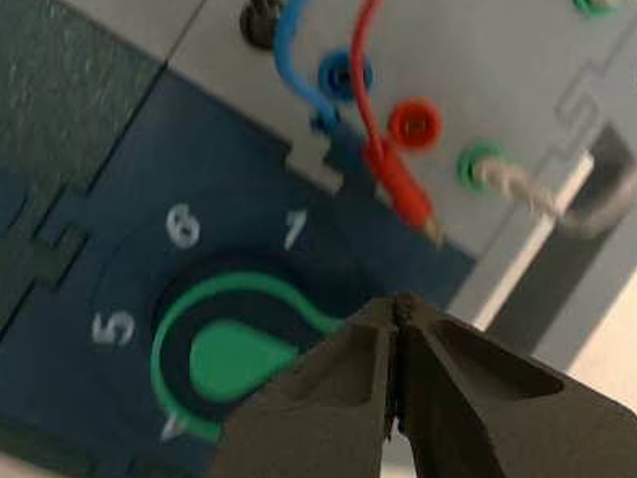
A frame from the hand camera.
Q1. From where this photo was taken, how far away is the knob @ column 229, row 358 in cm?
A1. about 16.4 centimeters

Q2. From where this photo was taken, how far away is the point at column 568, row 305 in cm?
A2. about 20.0 centimeters

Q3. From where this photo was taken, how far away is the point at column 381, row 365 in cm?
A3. about 10.2 centimeters

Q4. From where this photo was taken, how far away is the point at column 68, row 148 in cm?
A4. about 16.5 centimeters

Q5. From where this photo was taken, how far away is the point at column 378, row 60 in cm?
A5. about 17.1 centimeters

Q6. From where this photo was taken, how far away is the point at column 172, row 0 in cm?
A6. about 16.0 centimeters

